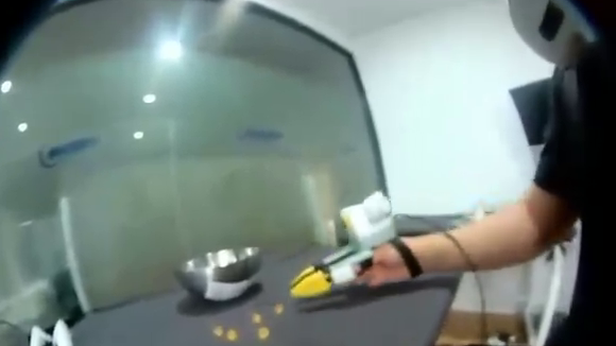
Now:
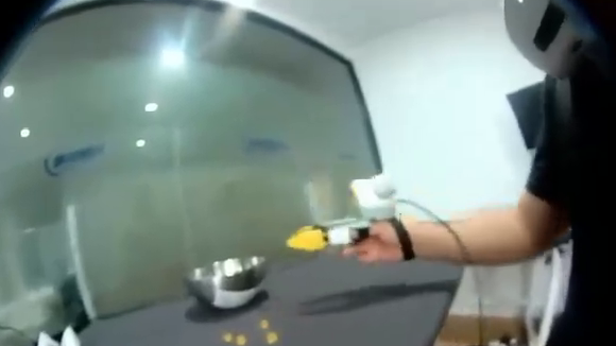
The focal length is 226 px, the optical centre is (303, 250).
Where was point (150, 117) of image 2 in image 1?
[147, 108]
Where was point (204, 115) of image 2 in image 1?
[201, 106]
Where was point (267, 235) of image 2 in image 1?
[263, 226]
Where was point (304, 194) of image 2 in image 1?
[302, 187]
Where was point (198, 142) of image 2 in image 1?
[195, 133]
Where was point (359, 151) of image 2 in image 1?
[359, 144]
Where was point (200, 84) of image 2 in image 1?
[198, 75]
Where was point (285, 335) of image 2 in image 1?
[277, 331]
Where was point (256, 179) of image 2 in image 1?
[254, 171]
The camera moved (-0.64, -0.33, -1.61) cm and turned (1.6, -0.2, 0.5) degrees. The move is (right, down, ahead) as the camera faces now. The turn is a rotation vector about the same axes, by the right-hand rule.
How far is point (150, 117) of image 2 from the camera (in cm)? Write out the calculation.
Same point in image 1: (147, 108)
Lens distortion: too large to triangulate
Estimated depth ≈ 56.9 cm
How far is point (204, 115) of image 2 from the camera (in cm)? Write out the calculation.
Same point in image 1: (201, 106)
Lens distortion: too large to triangulate
Estimated depth ≈ 72.1 cm
